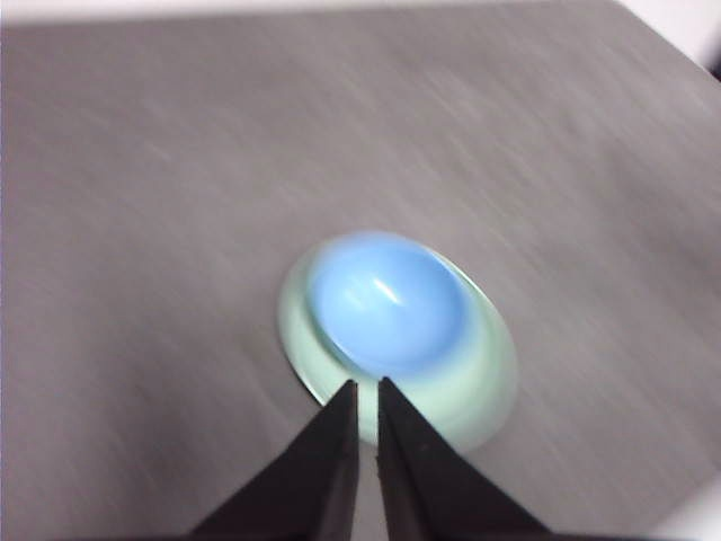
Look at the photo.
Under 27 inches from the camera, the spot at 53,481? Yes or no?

yes

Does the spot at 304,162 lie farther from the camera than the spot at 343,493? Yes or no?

yes

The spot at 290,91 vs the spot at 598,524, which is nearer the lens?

the spot at 598,524

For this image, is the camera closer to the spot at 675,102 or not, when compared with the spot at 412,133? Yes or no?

no

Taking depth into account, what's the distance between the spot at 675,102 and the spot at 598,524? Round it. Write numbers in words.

thirty inches

